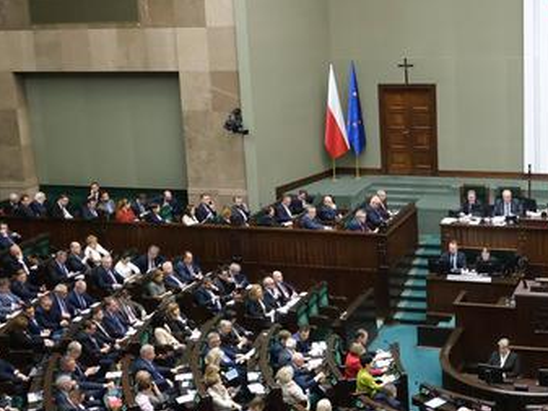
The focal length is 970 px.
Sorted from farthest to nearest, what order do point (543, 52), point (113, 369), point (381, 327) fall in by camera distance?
point (543, 52)
point (381, 327)
point (113, 369)

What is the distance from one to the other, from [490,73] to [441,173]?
8.23ft

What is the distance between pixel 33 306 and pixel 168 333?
2.24 meters

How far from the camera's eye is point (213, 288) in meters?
15.7

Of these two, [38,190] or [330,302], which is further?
[38,190]

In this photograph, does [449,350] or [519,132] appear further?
[519,132]

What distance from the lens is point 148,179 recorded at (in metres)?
22.0

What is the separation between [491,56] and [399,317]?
282 inches

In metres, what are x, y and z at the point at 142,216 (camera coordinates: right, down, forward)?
(-2.48, 0.22, 19.04)

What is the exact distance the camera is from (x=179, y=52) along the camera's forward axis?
20.4 metres

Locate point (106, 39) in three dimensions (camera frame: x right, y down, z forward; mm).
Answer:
(-3465, -3478, 20966)

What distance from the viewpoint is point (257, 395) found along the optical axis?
11.7 meters

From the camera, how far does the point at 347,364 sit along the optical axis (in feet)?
41.1

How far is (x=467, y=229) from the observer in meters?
16.5

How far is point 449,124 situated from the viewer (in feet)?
70.4

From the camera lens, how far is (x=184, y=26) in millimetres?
20192

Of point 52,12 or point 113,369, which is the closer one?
point 113,369

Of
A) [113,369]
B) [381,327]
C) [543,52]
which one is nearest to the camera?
[113,369]

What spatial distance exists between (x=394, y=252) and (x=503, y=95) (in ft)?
19.6

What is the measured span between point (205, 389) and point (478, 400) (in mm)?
3276

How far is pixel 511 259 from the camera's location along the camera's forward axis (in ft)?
49.3

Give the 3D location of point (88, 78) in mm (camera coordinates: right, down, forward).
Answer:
(-4013, -2783, 21990)

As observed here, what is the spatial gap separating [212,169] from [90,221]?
9.77ft
